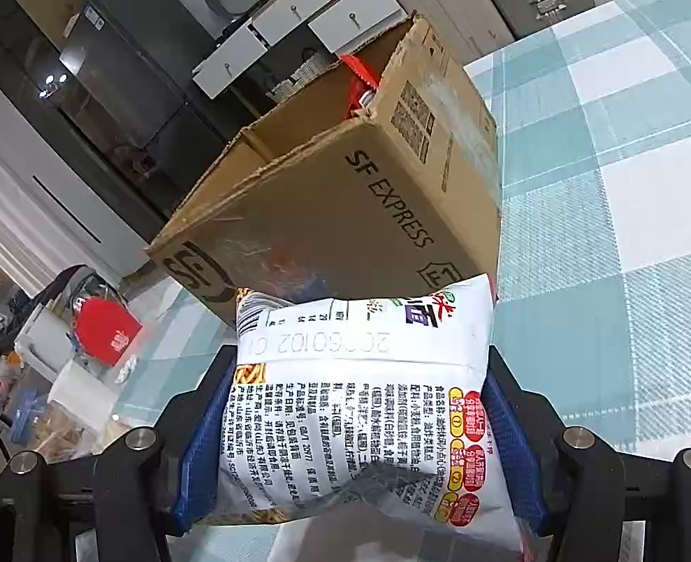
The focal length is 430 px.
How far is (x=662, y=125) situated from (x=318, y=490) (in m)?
0.239

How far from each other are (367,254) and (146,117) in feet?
7.530

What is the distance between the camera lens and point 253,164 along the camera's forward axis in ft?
1.155

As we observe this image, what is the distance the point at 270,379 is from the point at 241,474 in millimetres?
23

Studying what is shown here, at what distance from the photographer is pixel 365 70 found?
0.239 meters

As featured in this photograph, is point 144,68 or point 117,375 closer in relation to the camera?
point 117,375

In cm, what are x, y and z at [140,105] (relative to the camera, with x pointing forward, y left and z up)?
(196.2, 110.3, 91.6)

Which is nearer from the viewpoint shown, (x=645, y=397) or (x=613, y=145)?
(x=645, y=397)

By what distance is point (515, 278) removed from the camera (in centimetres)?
19.0

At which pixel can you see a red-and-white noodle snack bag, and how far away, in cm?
(359, 407), 8.7 cm

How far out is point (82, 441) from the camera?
0.698 m

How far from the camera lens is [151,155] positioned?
2.234 meters

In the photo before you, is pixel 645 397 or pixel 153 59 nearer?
pixel 645 397

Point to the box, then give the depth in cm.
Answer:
[359,198], 17.1 cm

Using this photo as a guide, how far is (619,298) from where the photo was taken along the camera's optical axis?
145 millimetres

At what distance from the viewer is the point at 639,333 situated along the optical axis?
0.130 metres

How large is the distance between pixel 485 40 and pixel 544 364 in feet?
5.217

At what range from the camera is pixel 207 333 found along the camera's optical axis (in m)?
0.390

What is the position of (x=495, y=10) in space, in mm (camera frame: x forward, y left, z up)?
(1260, -542, 974)
